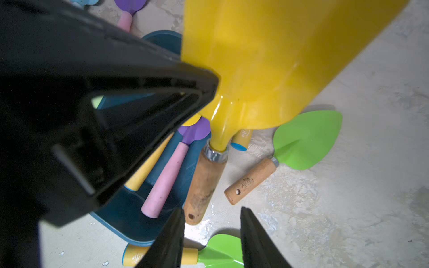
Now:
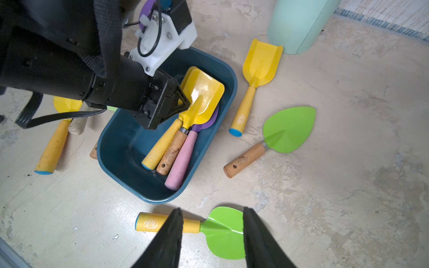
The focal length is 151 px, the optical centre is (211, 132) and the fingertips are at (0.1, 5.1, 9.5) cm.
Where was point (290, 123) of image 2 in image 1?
[308, 131]
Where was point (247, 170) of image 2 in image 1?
[253, 191]
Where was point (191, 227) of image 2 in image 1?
[188, 258]
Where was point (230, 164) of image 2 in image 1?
[232, 187]
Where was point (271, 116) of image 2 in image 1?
[285, 123]
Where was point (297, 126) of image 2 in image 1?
[317, 135]
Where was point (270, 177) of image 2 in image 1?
[281, 198]
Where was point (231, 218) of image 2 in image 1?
[233, 247]
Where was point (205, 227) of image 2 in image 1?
[204, 258]
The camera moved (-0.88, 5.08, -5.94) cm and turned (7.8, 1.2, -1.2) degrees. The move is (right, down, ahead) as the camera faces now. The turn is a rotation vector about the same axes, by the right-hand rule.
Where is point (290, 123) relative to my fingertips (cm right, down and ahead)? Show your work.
Match in image 1: (308, 131)
Lens distortion: small
With the camera's turn undone = (308, 131) rotated by (-7.8, -1.2, 1.2) degrees = (304, 154)
Disparity in y = 154 - 123 = 31 px
Pixels from centre = 154 - 132 = 22 px
Depth = (focal length · move down - pixels from centre · move ahead) / disparity = (151 · 5.08 - 22 · (-5.94)) / 31 = (767.08 - (-130.68)) / 31 = 897.76 / 31 = 29.0 cm
Right of the camera = (x - centre x) · depth / focal length = (290 - 211) · 29.0 / 151 = 15.2 cm
Down from the camera = (y - centre y) · depth / focal length = (123 - 132) · 29.0 / 151 = -1.7 cm
Offset = (right, down, depth) - fingertips = (15.2, -1.7, 29.0) - (0.1, 5.1, 9.5) = (15.1, -6.8, 19.5) cm
Is that point where the fingertips would close? no
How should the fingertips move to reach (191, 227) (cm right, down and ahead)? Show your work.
Match in image 1: (188, 258)
Lens distortion: small
With the camera's turn undone = (188, 258) rotated by (-7.8, -1.2, 1.2) degrees = (178, 298)
Disparity in y = 298 - 227 = 71 px
Pixels from centre = 298 - 132 = 166 px
Depth = (focal length · move down - pixels from centre · move ahead) / disparity = (151 · 5.08 - 166 · (-5.94)) / 71 = (767.08 - (-986.04)) / 71 = 1753.12 / 71 = 24.7 cm
Right of the camera ≈ -3.3 cm
Down from the camera ≈ 14.5 cm
Offset = (right, down, depth) - fingertips = (-3.3, 14.5, 24.7) - (0.1, 5.1, 9.5) = (-3.4, 9.4, 15.2) cm
Is that point where the fingertips would close? no
